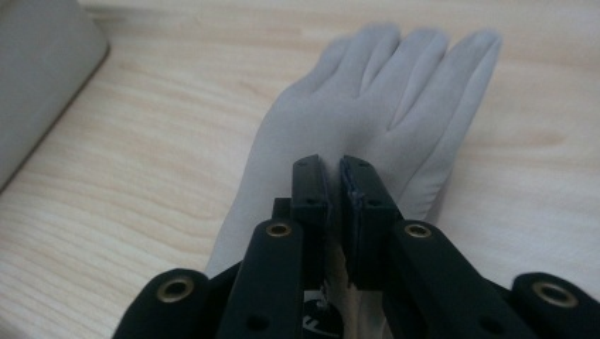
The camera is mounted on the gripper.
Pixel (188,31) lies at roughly 10.2 inches from the camera.
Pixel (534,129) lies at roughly 6.3 inches from the camera.
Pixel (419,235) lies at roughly 2.8 inches from the camera.
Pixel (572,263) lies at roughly 5.1 inches from the camera.
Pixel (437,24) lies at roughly 8.3 inches from the camera.
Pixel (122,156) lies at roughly 8.0 inches from the camera.
